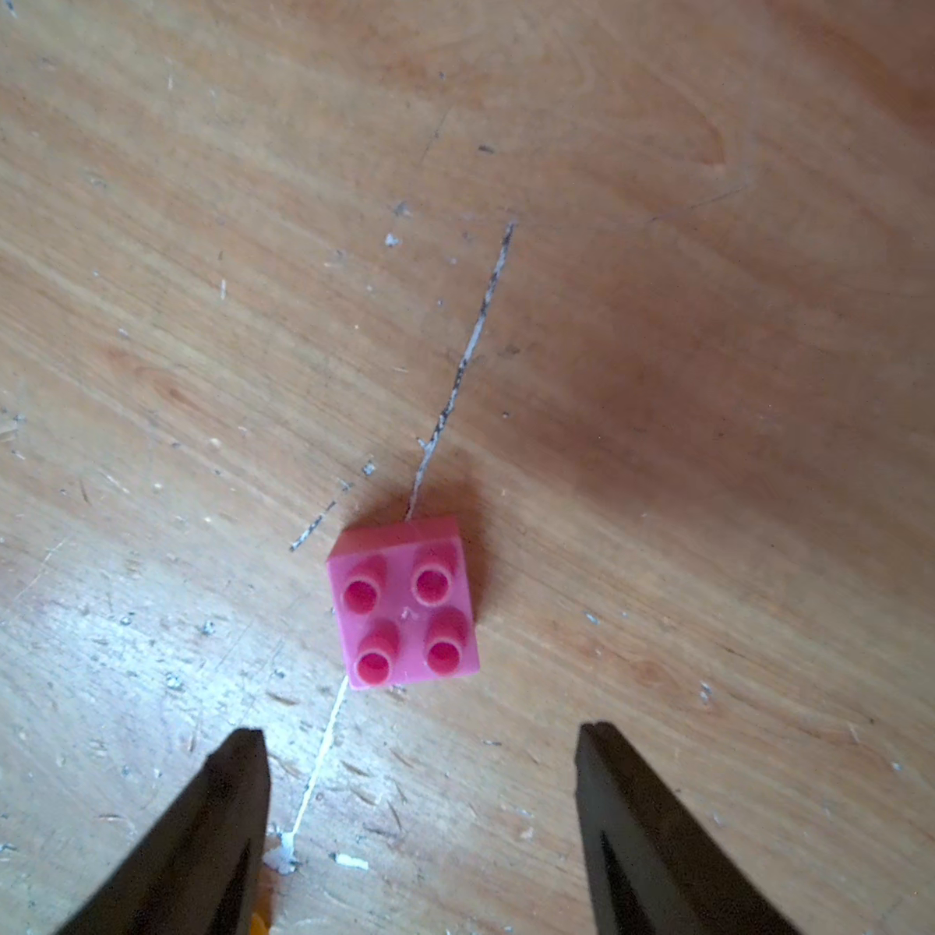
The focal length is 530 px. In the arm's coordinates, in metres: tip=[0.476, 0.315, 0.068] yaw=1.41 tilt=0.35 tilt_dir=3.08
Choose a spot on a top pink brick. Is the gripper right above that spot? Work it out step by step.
Top pink brick: pixel (399, 579)
Where the gripper would land: (429, 673)
Gap right in the image ~ -0.007 m
Gap up in the image ~ 0.020 m
Image right, in the arm's axes = (cos(yaw), sin(yaw)) = (cos(1.41), sin(1.41)) = (0.160, 0.987)
Image up, in the arm's axes = (-sin(yaw), cos(yaw)) = (-0.987, 0.160)
Move = gap right * image right + gap up * image up = -0.007 * (0.160, 0.987) + 0.020 * (-0.987, 0.160) = (-0.021, -0.004) m
Goal = tip + move = (0.476, 0.315) + (-0.021, -0.004) = (0.455, 0.311) m
Distance to move = sqrt((-0.021)**2 + (-0.004)**2) = 0.021 m
Lined up (within 0.02 m)? 0.021 >= 0.02, so no
